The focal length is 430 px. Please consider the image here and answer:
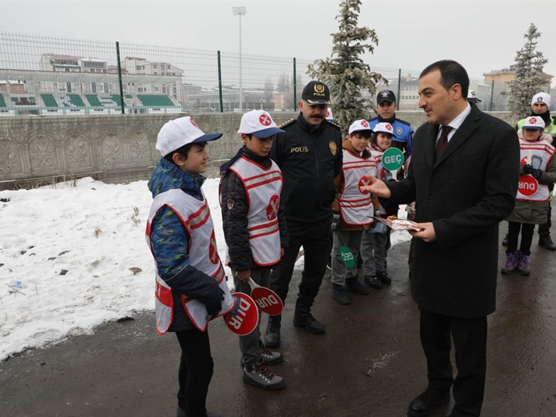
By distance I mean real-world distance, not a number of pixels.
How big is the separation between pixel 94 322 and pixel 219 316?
2.13 metres

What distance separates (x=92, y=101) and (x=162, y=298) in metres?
9.05

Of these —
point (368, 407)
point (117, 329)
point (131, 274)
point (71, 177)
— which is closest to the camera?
point (368, 407)

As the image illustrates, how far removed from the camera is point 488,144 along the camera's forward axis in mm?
2422

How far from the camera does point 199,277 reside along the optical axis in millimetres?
2455

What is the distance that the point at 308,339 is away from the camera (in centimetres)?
410

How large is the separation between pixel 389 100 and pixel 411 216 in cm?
153

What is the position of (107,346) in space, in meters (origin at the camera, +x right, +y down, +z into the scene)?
(-1.55, 1.26, 3.97)

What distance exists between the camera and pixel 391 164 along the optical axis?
15.9ft

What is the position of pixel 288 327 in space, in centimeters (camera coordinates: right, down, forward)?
(11, 120, 433)

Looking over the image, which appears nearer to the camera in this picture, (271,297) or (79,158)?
(271,297)

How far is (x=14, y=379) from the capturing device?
11.5ft

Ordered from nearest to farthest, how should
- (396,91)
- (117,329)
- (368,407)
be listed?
1. (368,407)
2. (117,329)
3. (396,91)

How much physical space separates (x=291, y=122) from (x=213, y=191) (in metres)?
5.56

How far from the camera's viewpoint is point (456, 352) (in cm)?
278

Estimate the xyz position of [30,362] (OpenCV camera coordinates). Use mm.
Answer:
(-2098, 1308, 3722)

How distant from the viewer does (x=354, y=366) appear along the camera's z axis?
12.0 feet

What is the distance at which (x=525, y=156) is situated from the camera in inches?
222

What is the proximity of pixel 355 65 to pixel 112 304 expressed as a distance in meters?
6.06

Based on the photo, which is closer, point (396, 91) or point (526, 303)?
point (526, 303)

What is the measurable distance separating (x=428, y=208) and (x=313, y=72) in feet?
21.5

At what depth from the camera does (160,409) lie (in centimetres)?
315

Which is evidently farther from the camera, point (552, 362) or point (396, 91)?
point (396, 91)
